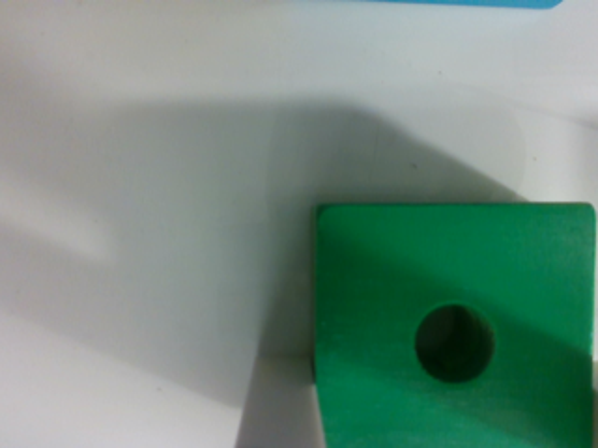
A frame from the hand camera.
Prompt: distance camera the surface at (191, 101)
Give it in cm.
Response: Its depth is about 15.0 centimetres.

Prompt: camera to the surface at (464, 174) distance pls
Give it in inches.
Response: Approximately 6.0 inches.

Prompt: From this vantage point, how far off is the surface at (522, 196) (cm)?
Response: The depth is 15.3 centimetres.

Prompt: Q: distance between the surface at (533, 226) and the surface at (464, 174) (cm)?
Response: Estimated: 3.3 centimetres.

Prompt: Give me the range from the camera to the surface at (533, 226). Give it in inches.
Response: About 4.8 inches.

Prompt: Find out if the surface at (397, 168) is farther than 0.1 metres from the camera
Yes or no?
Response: yes

